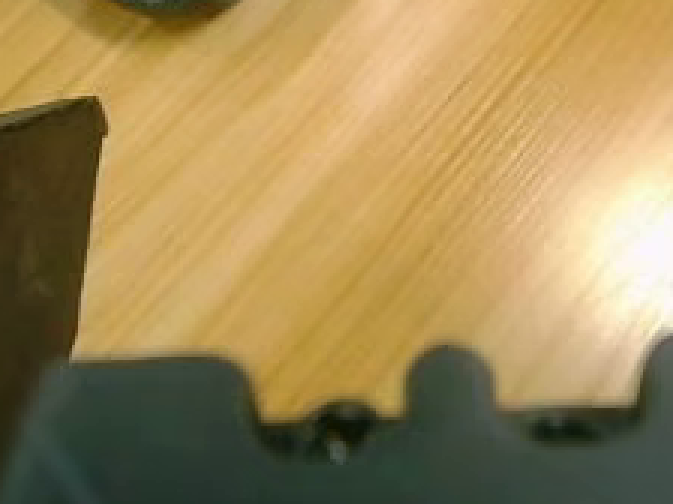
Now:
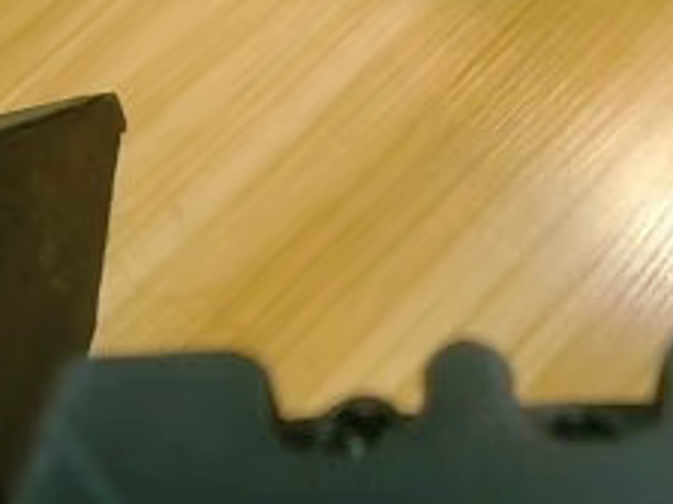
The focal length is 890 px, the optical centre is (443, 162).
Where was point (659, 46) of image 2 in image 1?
[625, 162]
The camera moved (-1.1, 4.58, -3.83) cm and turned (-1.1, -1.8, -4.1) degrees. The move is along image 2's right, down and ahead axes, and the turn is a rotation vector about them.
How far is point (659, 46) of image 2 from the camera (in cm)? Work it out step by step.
In image 1: (625, 162)
Lens distortion: small
With the camera's turn undone = (625, 162) rotated by (1.1, 1.8, 4.1) degrees = (654, 159)
Parallax in y = 159 - 46 = 113 px
Pixels from centre = 159 - 162 = -3 px
Depth = (focal length × move down - pixels from centre × move ahead) / parallax = (890 × 4.58 - (-3) × (-3.83)) / 113 = (4076.2 - 11.49) / 113 = 4064.71 / 113 = 36.0 cm
